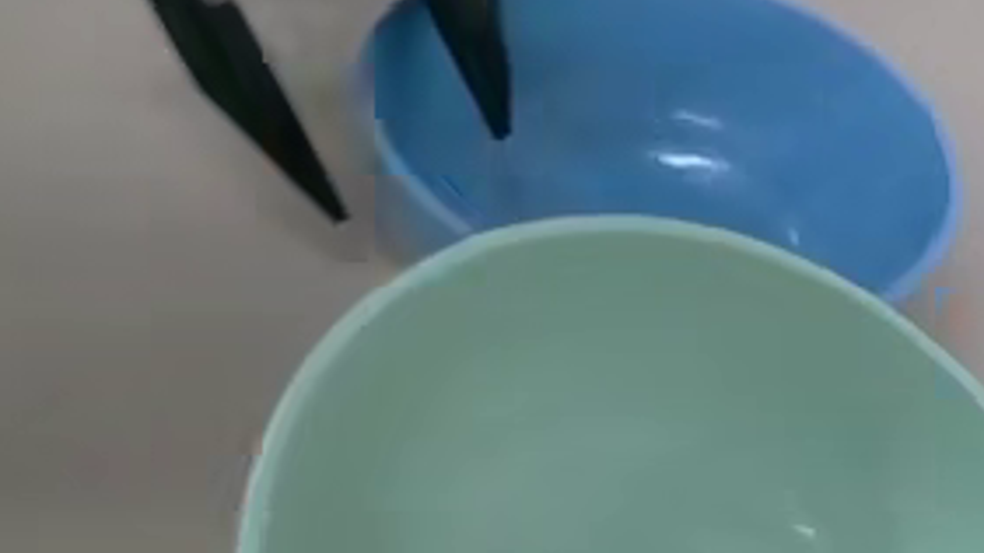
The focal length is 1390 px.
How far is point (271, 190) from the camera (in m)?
0.324
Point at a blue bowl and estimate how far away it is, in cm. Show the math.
Position in the image: (684, 96)
Endpoints: (366, 92), (942, 142)
Size in pixels = sqrt((942 - 366)^2 + (142 - 92)^2) = 578 px
True size ≈ 13.5 cm
Depth = focal length * true size / size in pixels = 1390 * 13.5 / 578 = 32.5 cm
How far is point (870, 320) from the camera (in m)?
0.238
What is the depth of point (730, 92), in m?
0.356
